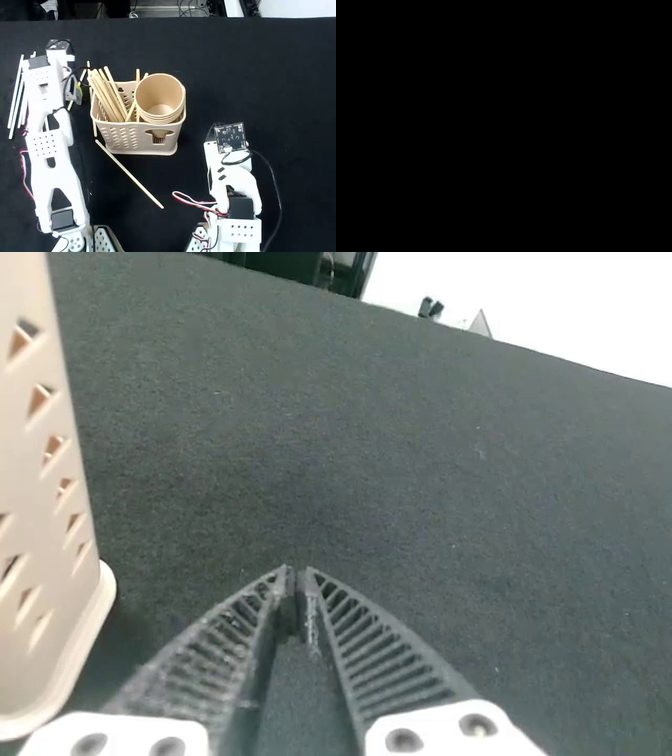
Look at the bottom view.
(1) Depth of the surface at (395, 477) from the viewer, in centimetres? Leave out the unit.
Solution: 30.0
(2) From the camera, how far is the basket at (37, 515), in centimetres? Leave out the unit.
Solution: 12.8
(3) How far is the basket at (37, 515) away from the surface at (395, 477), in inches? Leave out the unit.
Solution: 8.3
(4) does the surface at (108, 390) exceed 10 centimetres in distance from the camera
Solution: yes
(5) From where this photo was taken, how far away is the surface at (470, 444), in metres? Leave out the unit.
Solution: 0.342
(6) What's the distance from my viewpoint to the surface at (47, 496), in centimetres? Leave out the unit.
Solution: 13.1
